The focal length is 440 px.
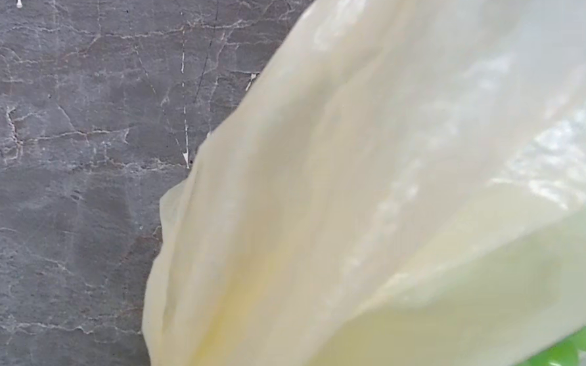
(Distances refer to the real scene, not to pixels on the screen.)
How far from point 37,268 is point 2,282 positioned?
13mm

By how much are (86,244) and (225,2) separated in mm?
119

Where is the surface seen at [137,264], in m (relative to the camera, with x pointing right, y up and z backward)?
(-0.059, -0.029, -0.157)

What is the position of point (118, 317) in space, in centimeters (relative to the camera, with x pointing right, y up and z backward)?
(-6.3, -4.6, -15.0)

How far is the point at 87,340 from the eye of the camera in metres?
0.144

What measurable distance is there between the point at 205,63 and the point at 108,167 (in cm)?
6.0

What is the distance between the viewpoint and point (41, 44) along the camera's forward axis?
0.560ft

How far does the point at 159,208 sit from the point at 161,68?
5.9 cm

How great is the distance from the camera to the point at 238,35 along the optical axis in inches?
7.79

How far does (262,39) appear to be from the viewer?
200 millimetres

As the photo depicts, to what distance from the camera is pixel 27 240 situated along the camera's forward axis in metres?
0.147

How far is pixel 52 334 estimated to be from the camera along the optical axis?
0.141 m

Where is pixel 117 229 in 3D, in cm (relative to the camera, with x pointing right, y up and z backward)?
(-6.7, -1.7, -15.9)

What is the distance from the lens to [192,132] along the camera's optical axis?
179 millimetres

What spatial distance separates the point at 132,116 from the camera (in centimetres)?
17.3

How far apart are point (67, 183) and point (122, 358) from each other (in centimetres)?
6.6

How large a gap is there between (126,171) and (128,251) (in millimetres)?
30

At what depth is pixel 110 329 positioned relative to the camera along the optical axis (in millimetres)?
148
